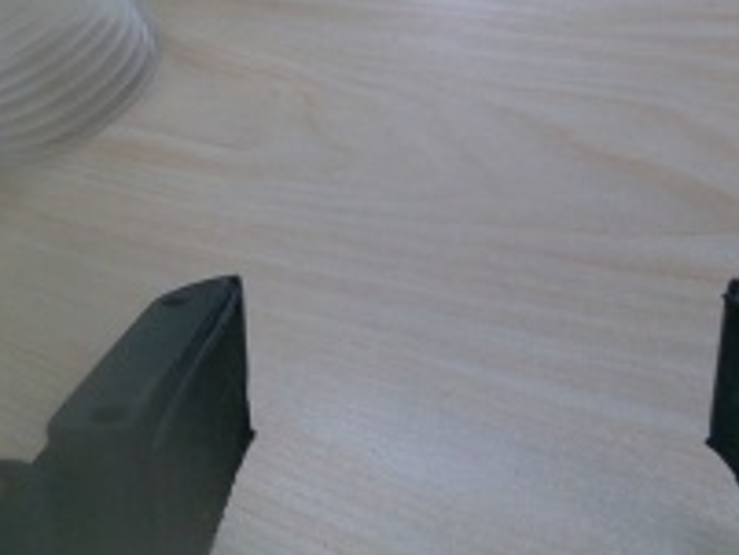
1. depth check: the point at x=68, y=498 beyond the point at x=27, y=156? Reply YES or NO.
NO.
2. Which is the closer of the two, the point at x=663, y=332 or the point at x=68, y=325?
The point at x=663, y=332.
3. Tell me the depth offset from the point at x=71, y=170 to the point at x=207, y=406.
Roughly -5.6 inches.
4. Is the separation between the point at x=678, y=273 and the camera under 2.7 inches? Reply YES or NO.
NO.
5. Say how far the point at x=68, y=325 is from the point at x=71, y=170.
Roughly 2.2 inches.
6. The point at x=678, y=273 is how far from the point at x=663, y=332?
Roughly 0.5 inches.
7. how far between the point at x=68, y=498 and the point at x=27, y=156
Roughly 7.6 inches.
